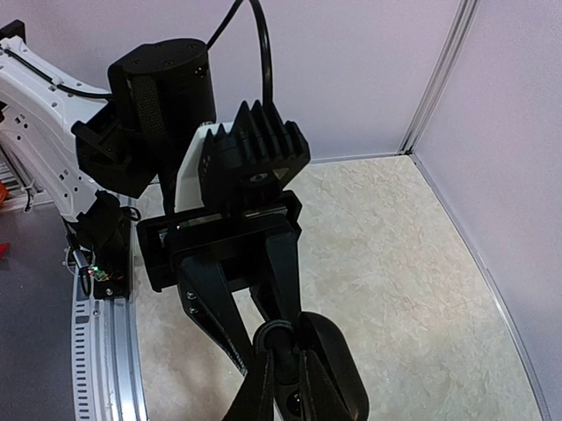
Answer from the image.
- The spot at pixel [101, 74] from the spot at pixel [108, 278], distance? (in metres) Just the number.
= 0.365
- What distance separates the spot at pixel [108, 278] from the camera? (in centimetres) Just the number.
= 43.6
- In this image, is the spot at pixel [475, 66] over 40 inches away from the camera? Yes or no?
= no
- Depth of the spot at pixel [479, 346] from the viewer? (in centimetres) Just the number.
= 45.7
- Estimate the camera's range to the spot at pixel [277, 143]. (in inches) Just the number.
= 3.9
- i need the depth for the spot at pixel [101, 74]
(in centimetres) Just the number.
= 43.9
